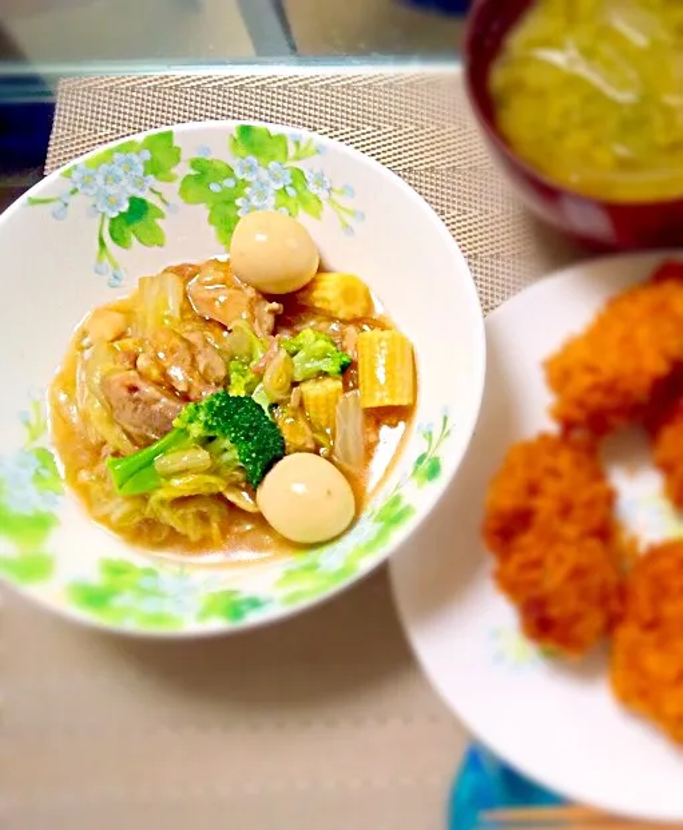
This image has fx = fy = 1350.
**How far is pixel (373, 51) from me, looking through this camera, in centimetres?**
51.6 centimeters

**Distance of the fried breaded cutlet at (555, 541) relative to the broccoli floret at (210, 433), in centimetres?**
11.9 centimeters

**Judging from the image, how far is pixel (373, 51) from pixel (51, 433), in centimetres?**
19.0 centimeters

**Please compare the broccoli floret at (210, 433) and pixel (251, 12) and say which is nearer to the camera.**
the broccoli floret at (210, 433)

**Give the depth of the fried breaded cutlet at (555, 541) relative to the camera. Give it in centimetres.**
41.0 centimeters

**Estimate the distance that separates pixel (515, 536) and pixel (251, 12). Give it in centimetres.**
25.1 centimeters

